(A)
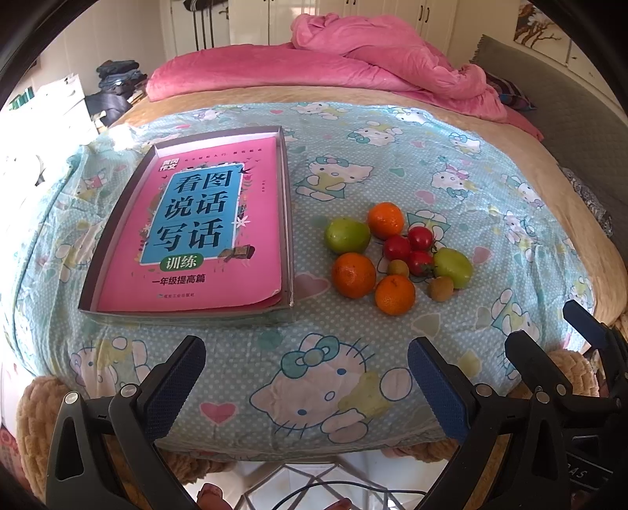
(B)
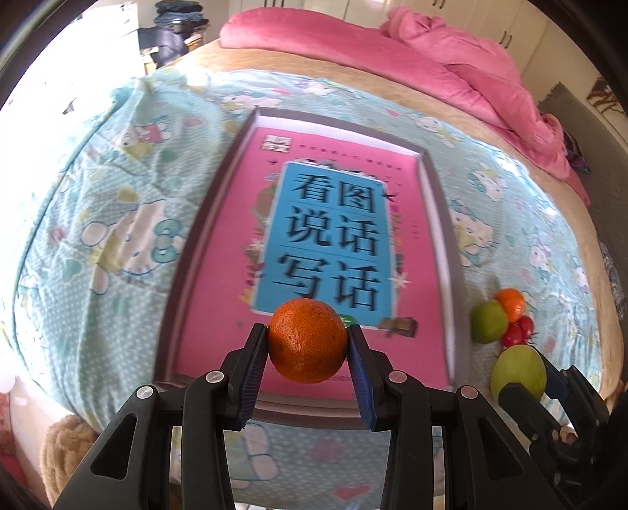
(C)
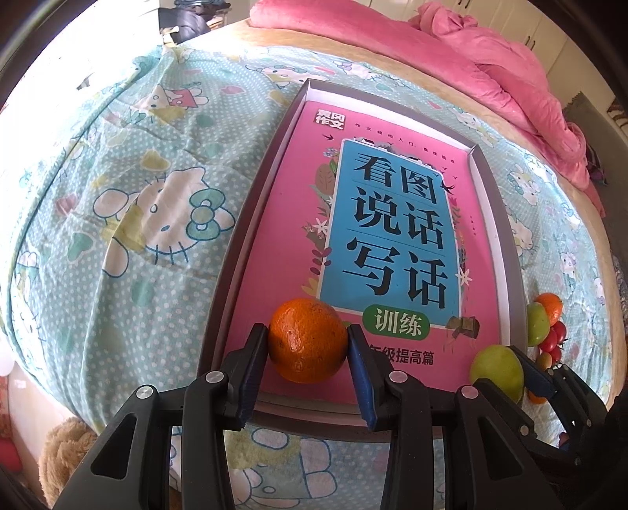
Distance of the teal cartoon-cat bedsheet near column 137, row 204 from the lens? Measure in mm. 149 mm.
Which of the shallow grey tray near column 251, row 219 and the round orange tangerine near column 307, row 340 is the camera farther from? The shallow grey tray.
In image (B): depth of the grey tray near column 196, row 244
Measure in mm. 173 mm.
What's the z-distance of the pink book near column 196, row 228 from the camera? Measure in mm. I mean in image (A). 250 mm.
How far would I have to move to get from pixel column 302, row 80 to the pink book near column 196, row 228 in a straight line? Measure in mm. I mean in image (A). 636 mm.
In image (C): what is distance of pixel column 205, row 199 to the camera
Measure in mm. 161 mm.
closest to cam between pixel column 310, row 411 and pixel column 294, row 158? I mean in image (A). Pixel column 310, row 411.
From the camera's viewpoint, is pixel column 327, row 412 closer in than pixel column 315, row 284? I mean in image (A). Yes.
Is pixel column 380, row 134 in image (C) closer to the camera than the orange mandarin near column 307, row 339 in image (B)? No.
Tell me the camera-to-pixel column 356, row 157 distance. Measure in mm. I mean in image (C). 203 mm.
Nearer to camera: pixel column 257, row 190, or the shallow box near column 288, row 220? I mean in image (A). The shallow box near column 288, row 220.
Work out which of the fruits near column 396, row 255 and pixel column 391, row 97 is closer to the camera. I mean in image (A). The fruits near column 396, row 255.
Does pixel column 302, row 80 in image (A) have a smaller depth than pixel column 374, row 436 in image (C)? No.
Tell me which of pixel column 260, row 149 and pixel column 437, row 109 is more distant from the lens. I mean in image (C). Pixel column 437, row 109.
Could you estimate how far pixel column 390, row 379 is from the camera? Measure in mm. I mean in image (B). 75 mm.
